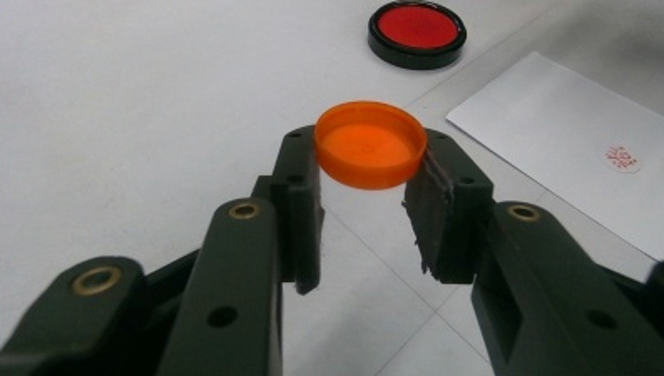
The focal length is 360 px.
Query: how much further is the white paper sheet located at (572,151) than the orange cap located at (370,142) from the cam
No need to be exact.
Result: 0.10 metres
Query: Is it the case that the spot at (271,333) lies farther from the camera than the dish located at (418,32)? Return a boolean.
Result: false
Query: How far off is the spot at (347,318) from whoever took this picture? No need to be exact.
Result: 0.15 metres
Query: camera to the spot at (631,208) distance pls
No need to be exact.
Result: 0.18 metres
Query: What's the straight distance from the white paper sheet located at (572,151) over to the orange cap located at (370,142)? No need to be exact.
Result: 0.16 metres
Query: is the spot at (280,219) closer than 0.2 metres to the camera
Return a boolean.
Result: true
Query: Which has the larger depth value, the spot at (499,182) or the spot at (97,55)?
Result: the spot at (97,55)
